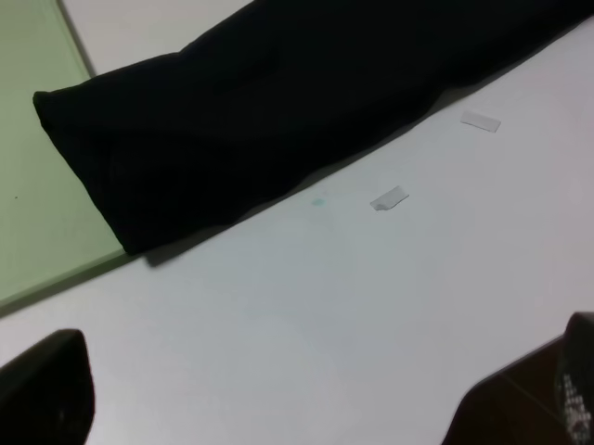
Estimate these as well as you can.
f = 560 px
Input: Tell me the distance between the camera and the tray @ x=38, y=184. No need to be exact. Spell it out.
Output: Forty-three centimetres.
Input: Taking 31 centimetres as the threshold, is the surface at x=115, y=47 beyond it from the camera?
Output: Yep.
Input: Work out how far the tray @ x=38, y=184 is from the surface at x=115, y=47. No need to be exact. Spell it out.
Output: Fifteen centimetres.
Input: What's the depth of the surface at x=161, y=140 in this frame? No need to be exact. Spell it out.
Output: Thirty-nine centimetres.
